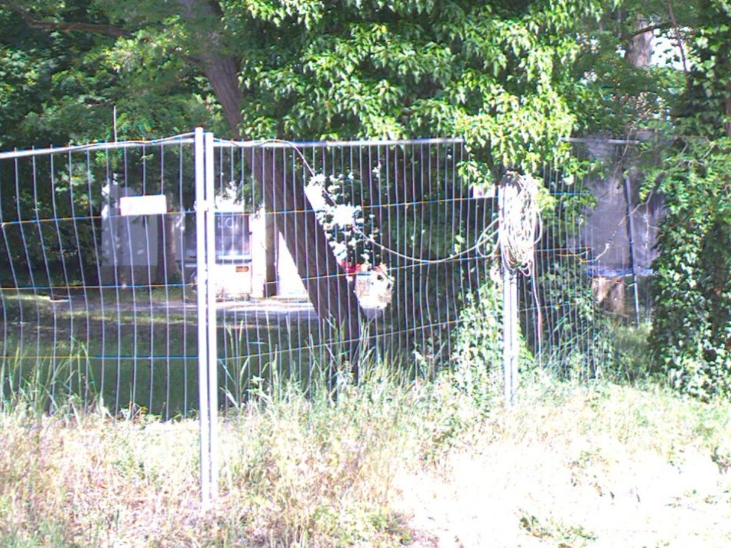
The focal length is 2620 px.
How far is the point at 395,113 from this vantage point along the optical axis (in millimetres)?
15192

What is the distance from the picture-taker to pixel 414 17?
15.0 m

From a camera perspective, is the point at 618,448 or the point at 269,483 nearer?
the point at 269,483

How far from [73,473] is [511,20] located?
13.6 feet

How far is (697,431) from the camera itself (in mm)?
16385

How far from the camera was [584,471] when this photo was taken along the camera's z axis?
14.6 m

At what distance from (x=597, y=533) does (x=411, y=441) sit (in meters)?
1.56

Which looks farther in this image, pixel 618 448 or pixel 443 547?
pixel 618 448

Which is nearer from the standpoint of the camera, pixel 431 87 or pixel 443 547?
pixel 443 547

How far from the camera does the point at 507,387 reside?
55.6 feet

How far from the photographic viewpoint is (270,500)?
12.6 metres

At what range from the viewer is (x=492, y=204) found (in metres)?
15.9

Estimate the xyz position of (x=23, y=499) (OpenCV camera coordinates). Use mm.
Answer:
(-1661, 1087, 12710)

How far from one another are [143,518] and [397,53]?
3.73 metres

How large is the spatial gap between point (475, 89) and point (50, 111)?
55.1ft

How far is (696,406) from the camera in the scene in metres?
17.4

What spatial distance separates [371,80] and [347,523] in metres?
3.67

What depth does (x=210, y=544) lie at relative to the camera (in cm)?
1237

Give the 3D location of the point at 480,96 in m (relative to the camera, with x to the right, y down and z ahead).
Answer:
(0.67, -1.02, 15.22)

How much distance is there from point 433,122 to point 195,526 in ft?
13.1

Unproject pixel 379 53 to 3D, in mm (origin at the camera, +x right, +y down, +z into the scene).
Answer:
(81, -1272, 15159)
